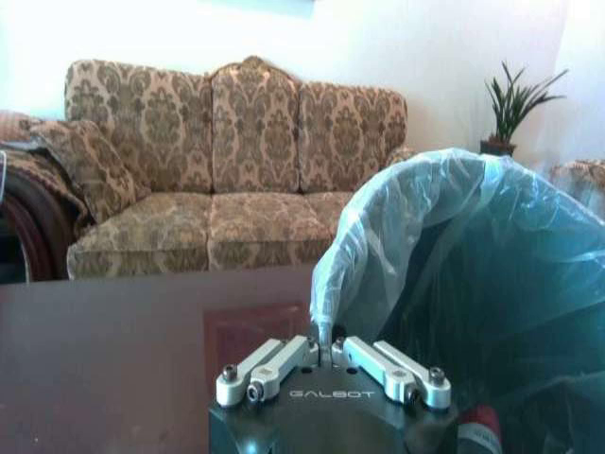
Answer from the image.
- distance from camera to the whitish bag located at (425,227)?
- 0.29 m
- Is the surface at (544,150) nearer to the point the photo was taken from than the surface at (216,261)?
- no
- What is the depth value of the surface at (128,323)?
- 0.75 m
- Please tell me the depth of the surface at (188,39) as seen from the camera.
- 1.94 m
- Camera-to-surface at (55,186) range?
- 1.20 m
- Of the surface at (526,130) and the surface at (86,136), which sits deeper in the scene?
- the surface at (526,130)
- Measure the straight-line distance from the surface at (216,261) to the whitish bag located at (425,227).
- 1.15 m
- What is the true 3D distance from the surface at (55,186) to the surface at (86,136)?
- 0.25 m
